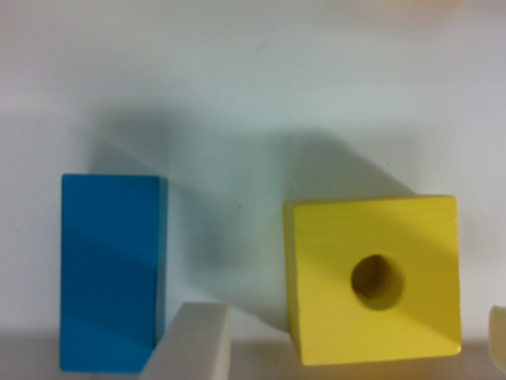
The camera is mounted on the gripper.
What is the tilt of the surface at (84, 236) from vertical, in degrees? 89
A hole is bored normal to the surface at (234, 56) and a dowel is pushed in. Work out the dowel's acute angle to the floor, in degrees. 90
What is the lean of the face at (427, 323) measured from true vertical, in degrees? 90
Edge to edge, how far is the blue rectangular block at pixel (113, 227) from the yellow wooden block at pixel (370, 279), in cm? 3.9
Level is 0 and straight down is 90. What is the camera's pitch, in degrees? 88
